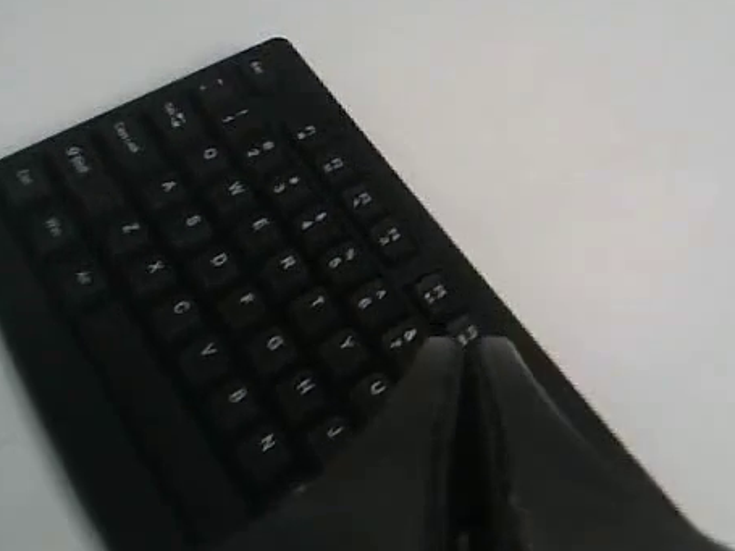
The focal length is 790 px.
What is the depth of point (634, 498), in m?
0.073
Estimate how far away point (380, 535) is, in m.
0.064
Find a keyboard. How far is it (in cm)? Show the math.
Pixel: (217, 278)
Edge pixels: (45, 428), (452, 245)
Span in the image = √((452 - 45)² + (428 - 245)²) = 446 px
Real span ≈ 14.4 cm
Distance = focal length × real span / span in the image = 790 × 14.4 / 446 = 25.5 cm
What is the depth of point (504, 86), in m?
0.355
